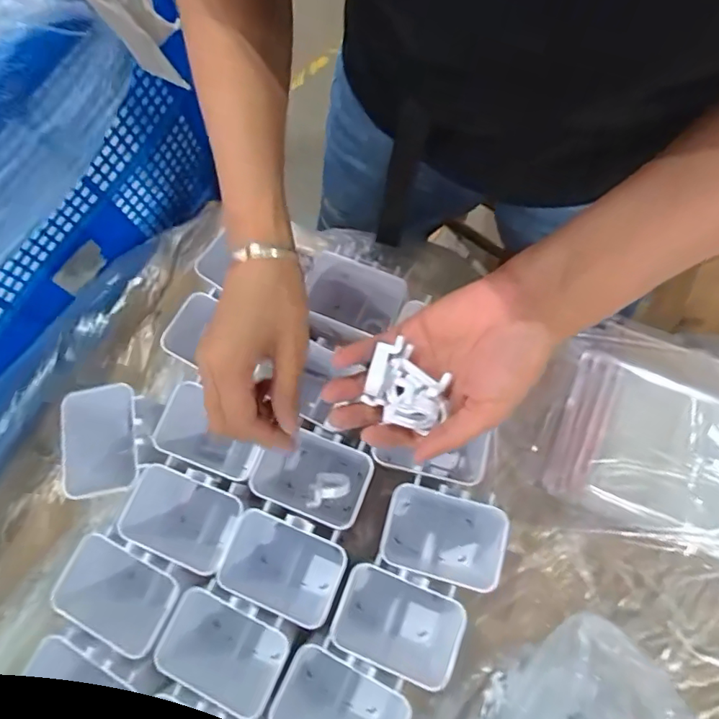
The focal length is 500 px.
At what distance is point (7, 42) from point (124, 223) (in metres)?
0.253

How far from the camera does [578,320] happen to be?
268 millimetres

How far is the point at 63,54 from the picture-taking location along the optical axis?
1.582 feet

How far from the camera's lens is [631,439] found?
0.498m

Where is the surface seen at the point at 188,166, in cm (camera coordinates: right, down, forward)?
(-24.4, -27.4, 71.8)

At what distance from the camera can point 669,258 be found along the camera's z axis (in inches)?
10.34

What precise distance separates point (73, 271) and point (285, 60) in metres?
0.437

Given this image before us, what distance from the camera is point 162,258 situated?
0.555 m

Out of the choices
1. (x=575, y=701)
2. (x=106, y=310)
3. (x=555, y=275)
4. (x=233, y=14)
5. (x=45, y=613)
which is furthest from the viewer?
(x=106, y=310)

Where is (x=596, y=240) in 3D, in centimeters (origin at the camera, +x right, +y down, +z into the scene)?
(12.5, -6.3, 26.5)

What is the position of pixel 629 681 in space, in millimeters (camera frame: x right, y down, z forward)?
(195, 234, 365)

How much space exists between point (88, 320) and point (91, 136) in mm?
211

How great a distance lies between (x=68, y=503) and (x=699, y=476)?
61.1cm

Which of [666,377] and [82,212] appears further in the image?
[82,212]

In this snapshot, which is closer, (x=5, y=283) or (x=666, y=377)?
(x=666, y=377)

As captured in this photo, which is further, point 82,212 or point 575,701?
point 82,212

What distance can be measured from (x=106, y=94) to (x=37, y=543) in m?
0.475

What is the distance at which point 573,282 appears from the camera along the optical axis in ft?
0.873

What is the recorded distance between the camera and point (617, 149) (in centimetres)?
31.2

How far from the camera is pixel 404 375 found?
30.3 centimetres

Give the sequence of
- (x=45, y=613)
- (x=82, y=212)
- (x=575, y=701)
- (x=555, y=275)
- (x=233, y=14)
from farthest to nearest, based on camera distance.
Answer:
(x=82, y=212), (x=45, y=613), (x=575, y=701), (x=233, y=14), (x=555, y=275)

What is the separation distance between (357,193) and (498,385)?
398 millimetres

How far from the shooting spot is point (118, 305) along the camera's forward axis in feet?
1.750
